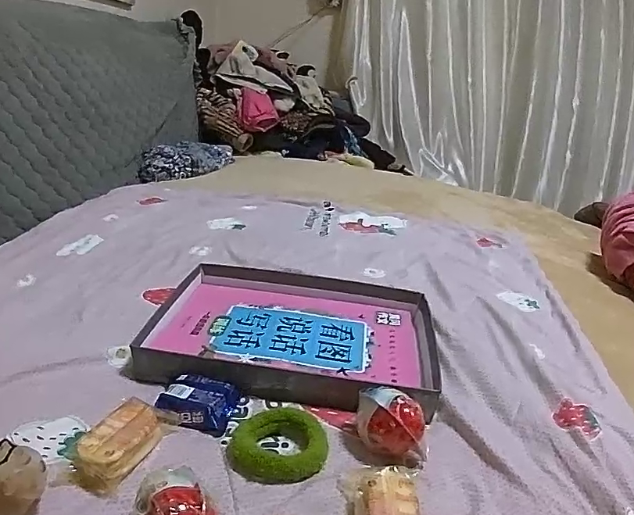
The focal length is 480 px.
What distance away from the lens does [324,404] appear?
1.395ft

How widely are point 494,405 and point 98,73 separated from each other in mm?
1285

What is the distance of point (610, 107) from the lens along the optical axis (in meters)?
2.515

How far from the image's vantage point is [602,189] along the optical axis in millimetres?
2676

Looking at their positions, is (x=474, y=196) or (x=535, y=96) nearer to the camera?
(x=474, y=196)

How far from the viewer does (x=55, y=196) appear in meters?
1.008

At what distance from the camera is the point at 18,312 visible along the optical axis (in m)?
0.515

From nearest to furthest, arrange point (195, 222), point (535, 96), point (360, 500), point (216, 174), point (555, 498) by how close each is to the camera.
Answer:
point (360, 500) → point (555, 498) → point (195, 222) → point (216, 174) → point (535, 96)

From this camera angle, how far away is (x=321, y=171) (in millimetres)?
1635

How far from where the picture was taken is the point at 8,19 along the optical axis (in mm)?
836

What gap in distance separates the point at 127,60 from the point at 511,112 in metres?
2.100

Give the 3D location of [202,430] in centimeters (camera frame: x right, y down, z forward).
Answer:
(-9.5, 14.2, 37.2)

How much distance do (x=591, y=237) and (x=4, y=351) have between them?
5.185 feet

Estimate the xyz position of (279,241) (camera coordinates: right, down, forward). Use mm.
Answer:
(-62, -26, 809)

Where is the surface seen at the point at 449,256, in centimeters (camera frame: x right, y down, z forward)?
(23.2, -1.0, 83.2)

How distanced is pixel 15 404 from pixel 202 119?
172.8 cm

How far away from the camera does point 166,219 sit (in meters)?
0.891

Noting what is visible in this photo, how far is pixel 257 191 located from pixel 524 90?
81.41 inches

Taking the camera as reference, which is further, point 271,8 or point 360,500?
point 271,8

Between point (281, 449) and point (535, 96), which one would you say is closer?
point (281, 449)

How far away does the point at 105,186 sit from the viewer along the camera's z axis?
1.226 meters

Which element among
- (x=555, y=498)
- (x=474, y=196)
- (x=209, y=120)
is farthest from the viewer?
(x=209, y=120)

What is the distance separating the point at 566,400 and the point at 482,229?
0.697m
